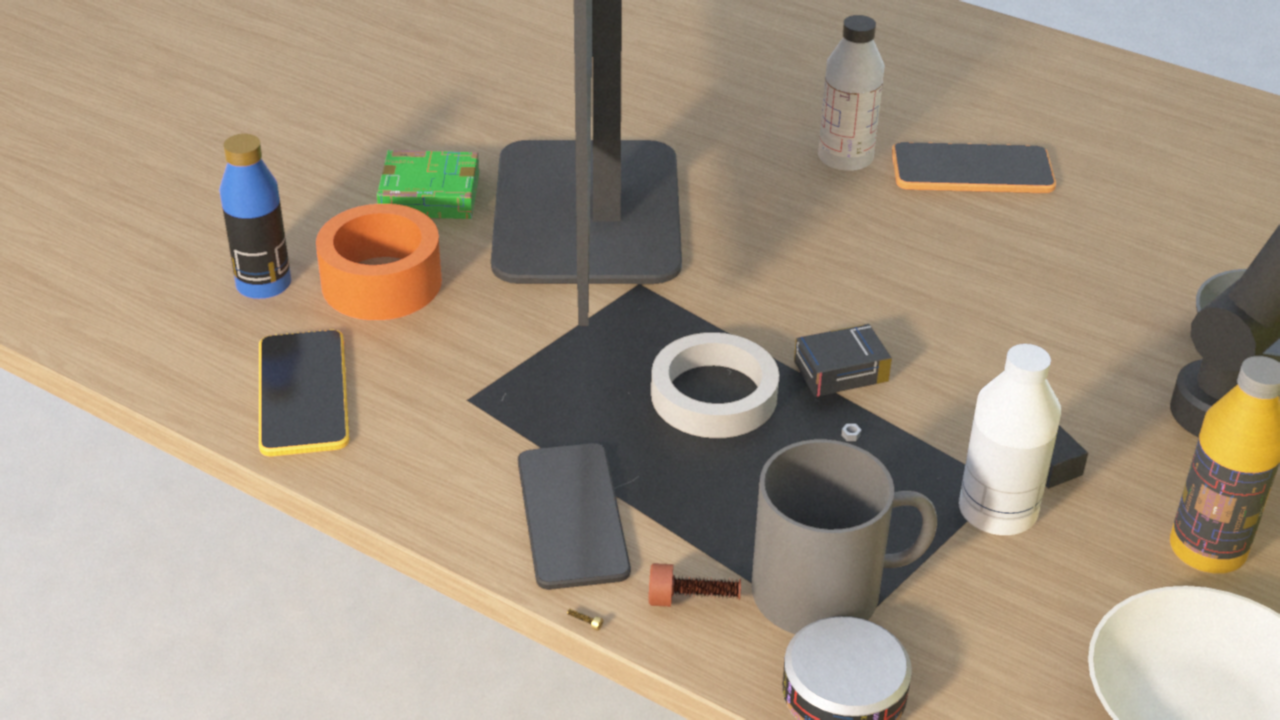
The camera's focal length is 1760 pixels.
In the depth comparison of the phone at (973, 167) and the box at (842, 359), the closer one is the box.
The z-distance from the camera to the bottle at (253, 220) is 147 centimetres.
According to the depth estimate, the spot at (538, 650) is 217 centimetres from the camera.
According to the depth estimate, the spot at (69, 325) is 149 centimetres from the camera.
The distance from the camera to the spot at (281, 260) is 151 centimetres.
